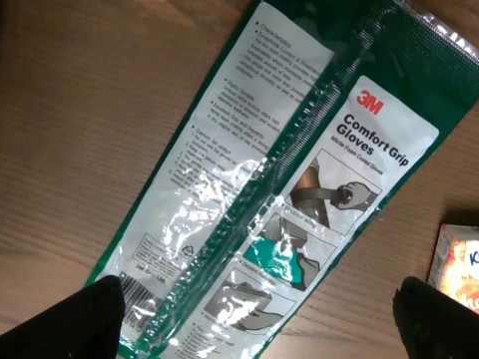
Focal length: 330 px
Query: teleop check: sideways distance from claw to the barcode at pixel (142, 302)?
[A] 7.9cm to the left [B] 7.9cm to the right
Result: A
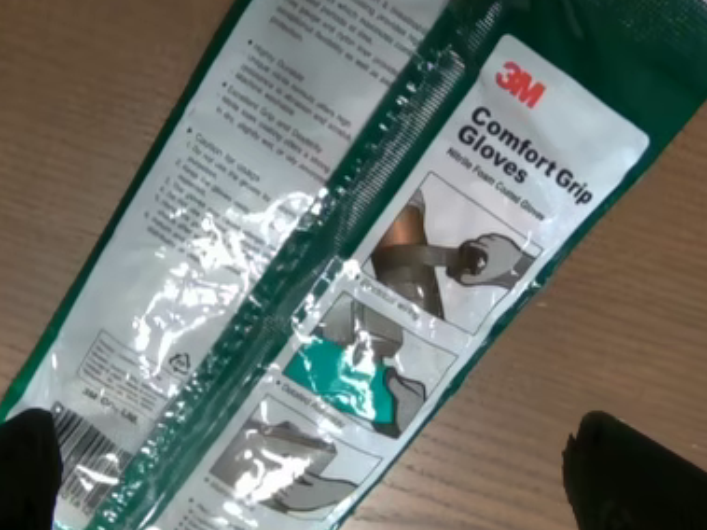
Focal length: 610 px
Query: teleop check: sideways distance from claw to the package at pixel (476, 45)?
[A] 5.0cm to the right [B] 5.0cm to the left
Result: A
